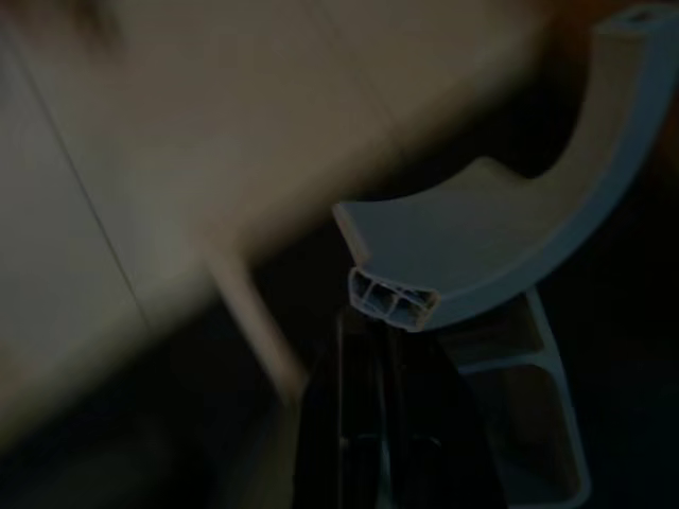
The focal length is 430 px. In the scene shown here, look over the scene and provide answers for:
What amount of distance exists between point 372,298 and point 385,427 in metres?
0.024

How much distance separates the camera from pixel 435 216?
98mm

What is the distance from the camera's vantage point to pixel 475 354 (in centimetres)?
9.9

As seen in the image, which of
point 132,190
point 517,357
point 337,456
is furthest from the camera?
point 132,190

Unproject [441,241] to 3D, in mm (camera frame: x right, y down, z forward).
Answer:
(21, -2, 89)

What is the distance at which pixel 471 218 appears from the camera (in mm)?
93

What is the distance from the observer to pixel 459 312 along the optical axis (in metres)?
0.078

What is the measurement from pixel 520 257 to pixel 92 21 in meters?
1.035

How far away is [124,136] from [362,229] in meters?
0.887

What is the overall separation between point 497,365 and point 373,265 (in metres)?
0.039

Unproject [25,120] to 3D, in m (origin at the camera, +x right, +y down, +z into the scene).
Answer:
(-0.642, -0.263, 0.875)

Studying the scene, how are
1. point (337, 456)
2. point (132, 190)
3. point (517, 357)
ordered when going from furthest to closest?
point (132, 190) > point (517, 357) > point (337, 456)

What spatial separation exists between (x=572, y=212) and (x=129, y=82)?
3.091 feet

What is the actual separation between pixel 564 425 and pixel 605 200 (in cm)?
5.9

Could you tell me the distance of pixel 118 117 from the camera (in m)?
0.846

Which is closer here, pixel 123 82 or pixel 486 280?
pixel 486 280

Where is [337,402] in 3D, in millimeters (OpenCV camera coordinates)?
(0, 26, 74)

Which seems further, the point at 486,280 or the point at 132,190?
the point at 132,190

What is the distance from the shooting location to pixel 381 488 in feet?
0.238

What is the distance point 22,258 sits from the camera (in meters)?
0.871

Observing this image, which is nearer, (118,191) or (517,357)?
(517,357)

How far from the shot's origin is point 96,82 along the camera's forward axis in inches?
33.44

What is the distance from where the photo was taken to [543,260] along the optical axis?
77 millimetres
